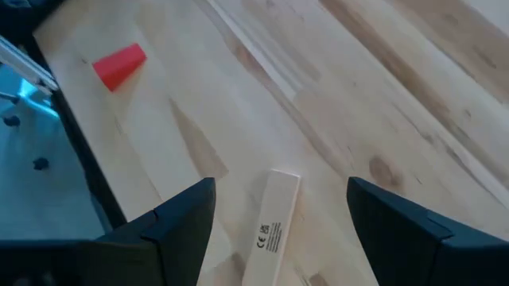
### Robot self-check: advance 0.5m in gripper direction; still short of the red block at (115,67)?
no

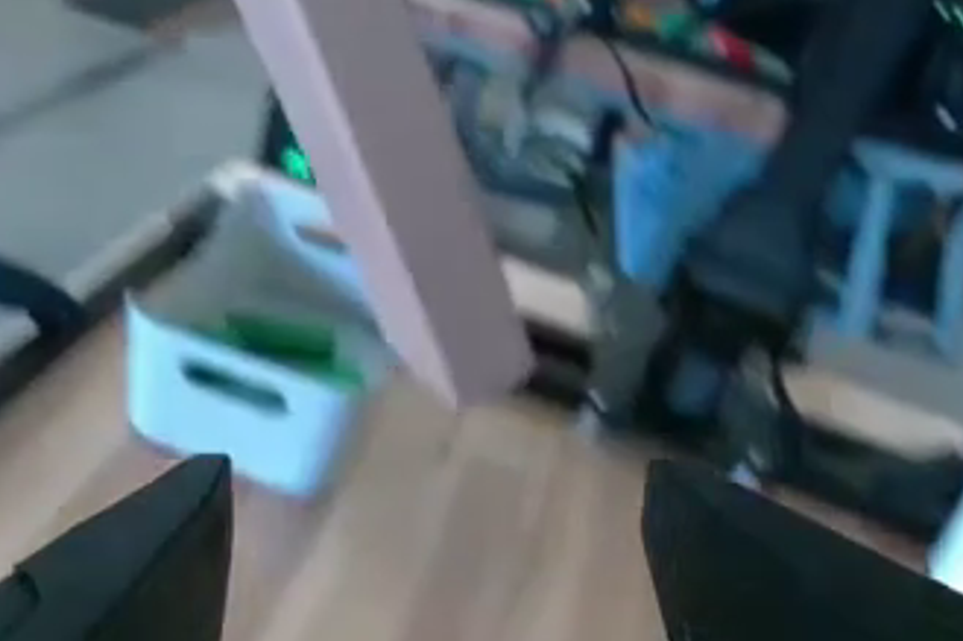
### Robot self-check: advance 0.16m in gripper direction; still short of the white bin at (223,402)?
yes

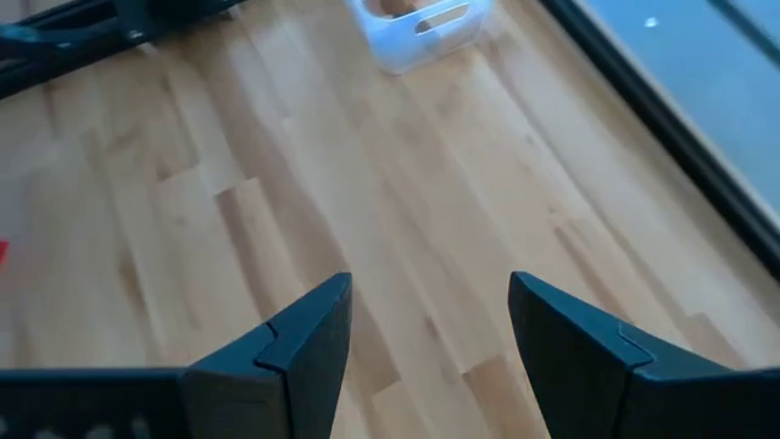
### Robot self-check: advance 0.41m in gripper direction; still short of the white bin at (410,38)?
no

